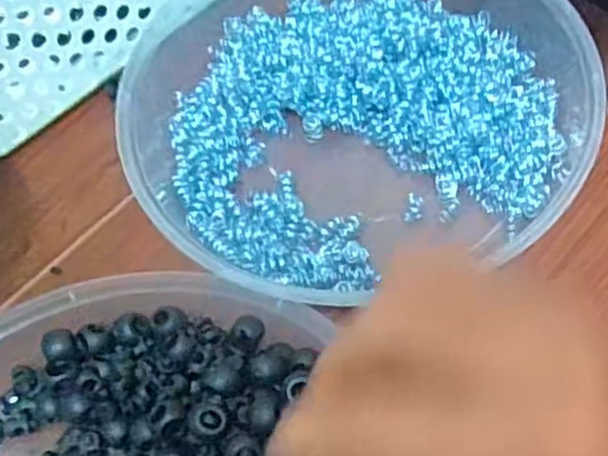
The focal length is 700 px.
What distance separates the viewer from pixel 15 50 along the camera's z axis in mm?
380

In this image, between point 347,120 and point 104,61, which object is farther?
point 104,61

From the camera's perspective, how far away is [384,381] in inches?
6.38

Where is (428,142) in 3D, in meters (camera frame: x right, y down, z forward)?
(0.064, -0.043, 0.363)

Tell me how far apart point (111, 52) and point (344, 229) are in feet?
0.563

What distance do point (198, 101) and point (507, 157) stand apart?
0.540 ft

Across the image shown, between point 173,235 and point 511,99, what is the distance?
182mm

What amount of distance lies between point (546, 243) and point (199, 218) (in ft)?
0.551

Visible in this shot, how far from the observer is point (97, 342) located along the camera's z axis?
1.032 feet

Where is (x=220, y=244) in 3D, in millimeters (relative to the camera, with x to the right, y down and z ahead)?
(-37, 9, 338)

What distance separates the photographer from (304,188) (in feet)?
1.220

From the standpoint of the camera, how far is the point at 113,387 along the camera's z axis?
29.8 cm

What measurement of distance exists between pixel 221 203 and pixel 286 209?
3.1 centimetres

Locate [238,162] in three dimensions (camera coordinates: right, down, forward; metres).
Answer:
(-0.032, -0.032, 0.381)

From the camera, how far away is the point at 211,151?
383mm

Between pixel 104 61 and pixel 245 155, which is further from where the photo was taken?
pixel 104 61

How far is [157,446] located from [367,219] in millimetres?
146

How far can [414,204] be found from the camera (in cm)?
35.0

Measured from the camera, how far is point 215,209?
1.168ft

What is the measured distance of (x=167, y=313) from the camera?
316mm
